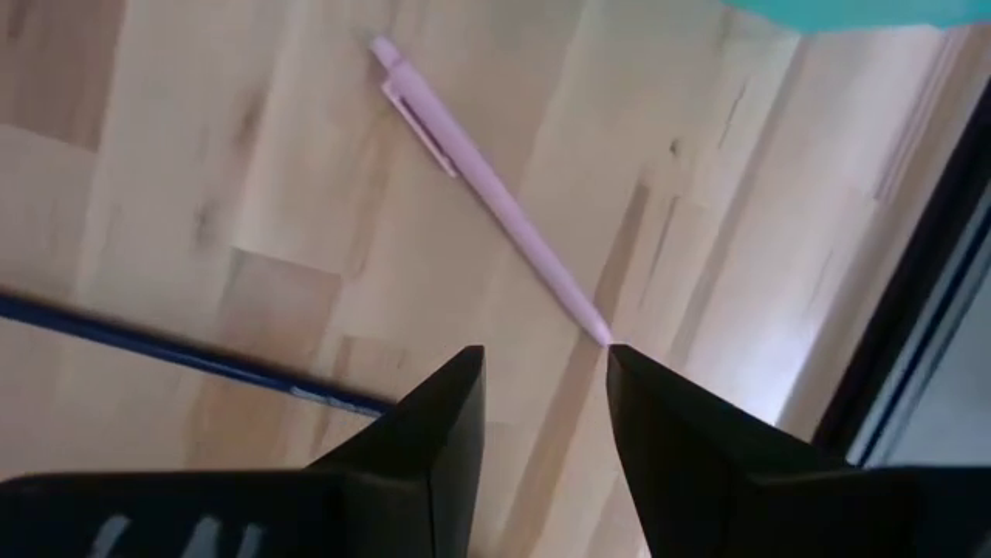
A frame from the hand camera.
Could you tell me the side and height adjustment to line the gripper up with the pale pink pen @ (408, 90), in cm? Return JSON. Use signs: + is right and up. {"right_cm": -4.4, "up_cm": 5.6}
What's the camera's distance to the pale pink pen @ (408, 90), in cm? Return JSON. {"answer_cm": 17.3}
